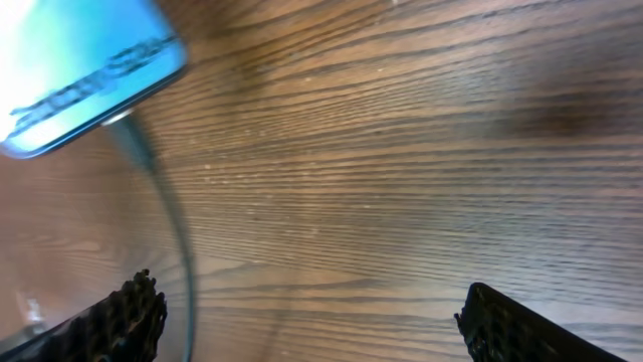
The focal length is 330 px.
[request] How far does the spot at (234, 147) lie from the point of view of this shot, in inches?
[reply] 8.8 in
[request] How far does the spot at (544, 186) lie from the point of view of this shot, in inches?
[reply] 5.3 in
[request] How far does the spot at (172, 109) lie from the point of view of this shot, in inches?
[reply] 9.7 in
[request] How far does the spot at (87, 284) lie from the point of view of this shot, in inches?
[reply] 18.5 in
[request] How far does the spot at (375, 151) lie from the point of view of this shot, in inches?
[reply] 6.6 in
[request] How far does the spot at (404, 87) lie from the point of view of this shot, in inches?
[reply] 6.0 in
